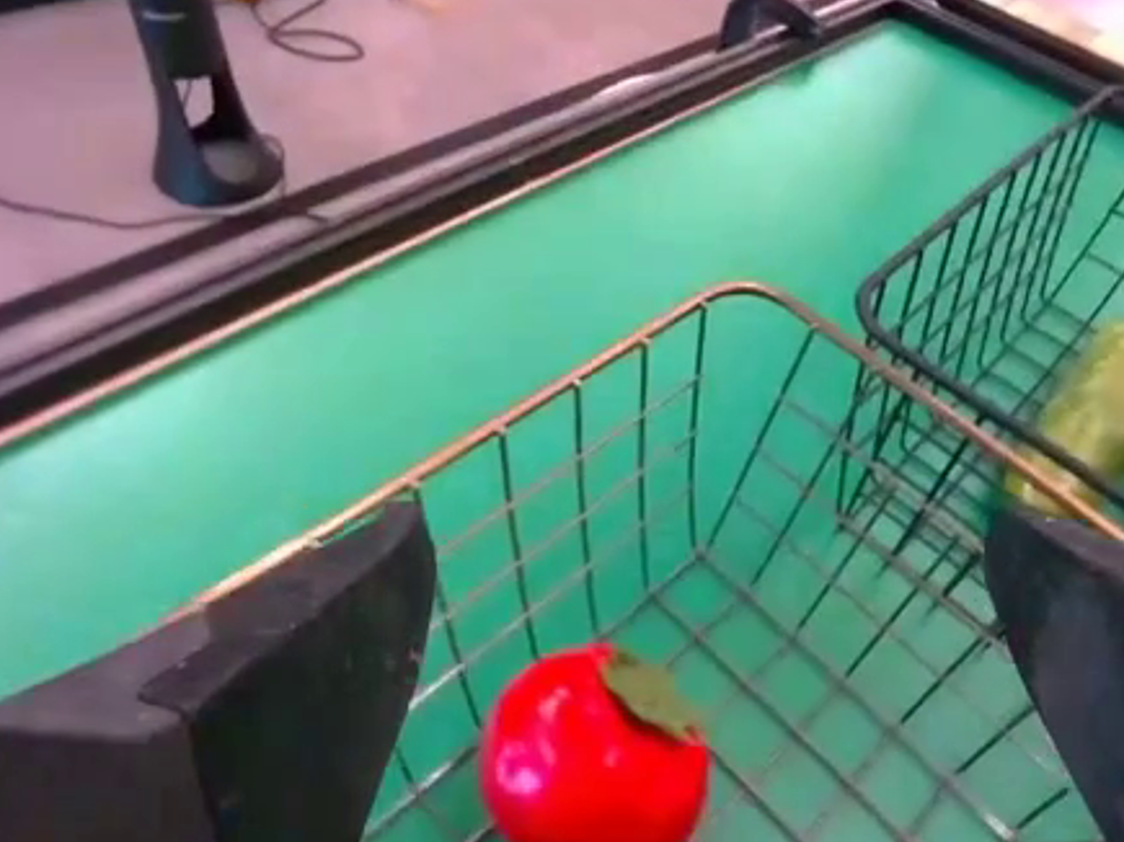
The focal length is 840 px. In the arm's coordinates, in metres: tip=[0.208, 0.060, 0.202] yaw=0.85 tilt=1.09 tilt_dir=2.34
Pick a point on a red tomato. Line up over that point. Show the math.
Red tomato: at (587, 747)
Spot straight below the gripper: below the picture
Gap right in the picture ≈ -0.003 m
Gap up in the picture ≈ 0.024 m
Picture right, in the arm's axes = (cos(yaw), sin(yaw)) = (cos(0.85), sin(0.85)) = (0.660, 0.751)
Picture up, in the arm's axes = (-sin(yaw), cos(yaw)) = (-0.751, 0.660)
Move = gap right * picture right + gap up * picture up = -0.003 * (0.660, 0.751) + 0.024 * (-0.751, 0.660) = (-0.020, 0.014) m
Goal = tip + move = (0.208, 0.060) + (-0.020, 0.014) = (0.188, 0.074) m
Distance to move = sqrt((-0.020)^2 + 0.014^2) = 0.024 m
Lined up to begin with (within 0.02 m)? 0.024 >= 0.02, so no
